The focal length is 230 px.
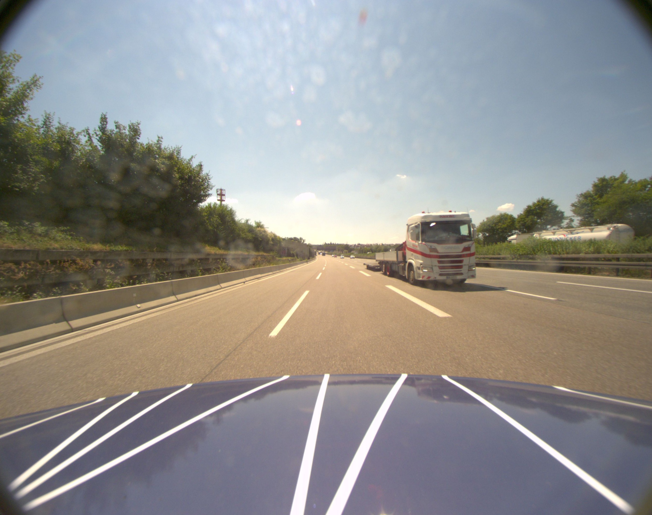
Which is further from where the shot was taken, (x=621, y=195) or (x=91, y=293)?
(x=621, y=195)

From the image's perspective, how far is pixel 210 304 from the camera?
28.4 feet

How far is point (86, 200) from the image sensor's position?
904 centimetres

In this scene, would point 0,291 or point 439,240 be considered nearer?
point 0,291

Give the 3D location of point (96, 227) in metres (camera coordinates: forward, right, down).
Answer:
(9.41, -9.47, -1.34)

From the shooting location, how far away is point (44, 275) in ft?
19.7

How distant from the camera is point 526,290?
31.2ft

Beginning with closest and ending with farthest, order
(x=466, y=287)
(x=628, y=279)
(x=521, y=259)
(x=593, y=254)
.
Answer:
1. (x=466, y=287)
2. (x=628, y=279)
3. (x=593, y=254)
4. (x=521, y=259)

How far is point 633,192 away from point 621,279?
31.2m

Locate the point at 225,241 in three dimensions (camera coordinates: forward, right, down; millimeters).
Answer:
(18997, -8480, -1515)

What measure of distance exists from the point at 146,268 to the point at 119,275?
1268mm

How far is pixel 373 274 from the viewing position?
2002cm

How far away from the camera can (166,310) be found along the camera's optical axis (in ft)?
25.9

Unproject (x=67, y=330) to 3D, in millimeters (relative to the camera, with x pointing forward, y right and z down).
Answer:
(5237, -5945, 1598)

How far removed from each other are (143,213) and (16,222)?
4.49 meters

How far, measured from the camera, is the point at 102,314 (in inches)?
241

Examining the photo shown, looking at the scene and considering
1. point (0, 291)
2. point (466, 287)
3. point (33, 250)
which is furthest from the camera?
point (466, 287)

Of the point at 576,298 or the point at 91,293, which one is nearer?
the point at 91,293

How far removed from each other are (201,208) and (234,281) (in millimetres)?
6470

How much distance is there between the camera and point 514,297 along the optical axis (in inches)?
318

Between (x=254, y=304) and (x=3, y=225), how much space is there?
7.25 m

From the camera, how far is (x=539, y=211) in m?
42.1

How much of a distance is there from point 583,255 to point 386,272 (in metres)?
11.8
